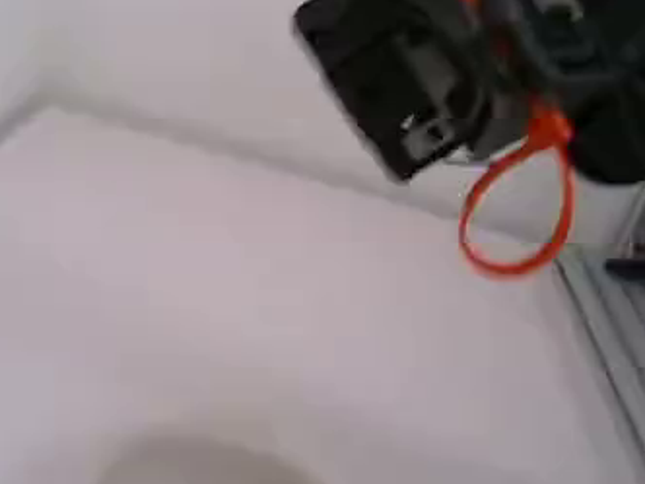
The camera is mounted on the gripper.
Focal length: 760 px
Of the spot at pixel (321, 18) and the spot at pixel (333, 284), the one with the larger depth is the spot at pixel (333, 284).
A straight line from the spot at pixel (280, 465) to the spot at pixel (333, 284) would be 0.308 metres long.
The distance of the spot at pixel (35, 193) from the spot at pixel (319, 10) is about 0.610 metres.
